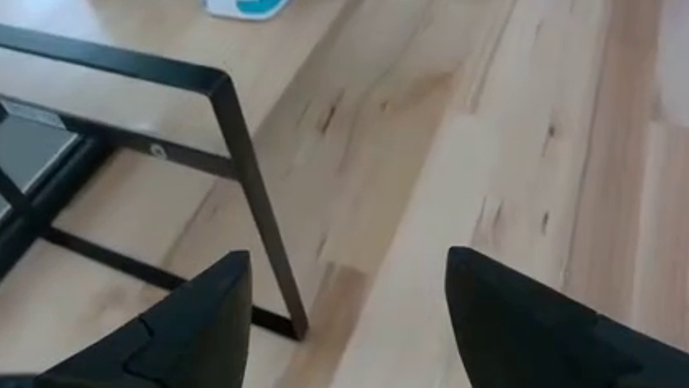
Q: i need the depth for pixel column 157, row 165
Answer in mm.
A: 381 millimeters
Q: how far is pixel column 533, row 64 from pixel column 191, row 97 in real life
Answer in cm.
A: 30.6 centimeters
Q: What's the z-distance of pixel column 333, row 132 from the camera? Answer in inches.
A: 15.3 inches
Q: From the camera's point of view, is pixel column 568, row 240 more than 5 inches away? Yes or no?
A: yes
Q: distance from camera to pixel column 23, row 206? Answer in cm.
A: 32.9 centimeters
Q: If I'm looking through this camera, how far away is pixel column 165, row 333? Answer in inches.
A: 2.7 inches
